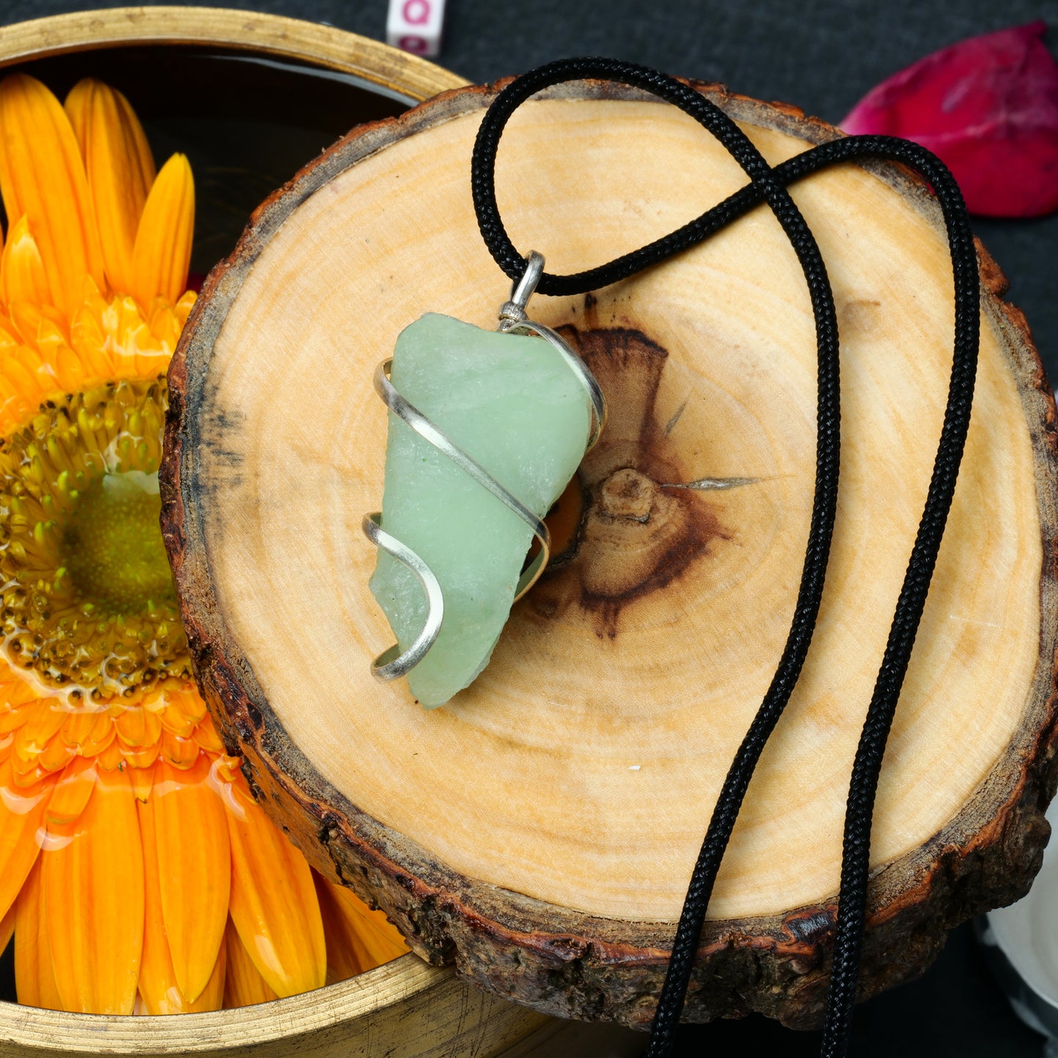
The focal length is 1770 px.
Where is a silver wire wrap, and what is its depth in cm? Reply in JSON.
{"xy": [476, 472], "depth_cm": 19.2}
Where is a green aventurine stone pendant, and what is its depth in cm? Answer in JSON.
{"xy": [466, 482], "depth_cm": 19.5}
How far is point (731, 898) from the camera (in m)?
0.194
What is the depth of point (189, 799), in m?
0.234
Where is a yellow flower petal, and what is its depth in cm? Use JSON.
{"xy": [99, 901], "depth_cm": 22.9}
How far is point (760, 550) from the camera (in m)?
0.209
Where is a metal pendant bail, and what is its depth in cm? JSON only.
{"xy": [522, 293], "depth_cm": 20.4}
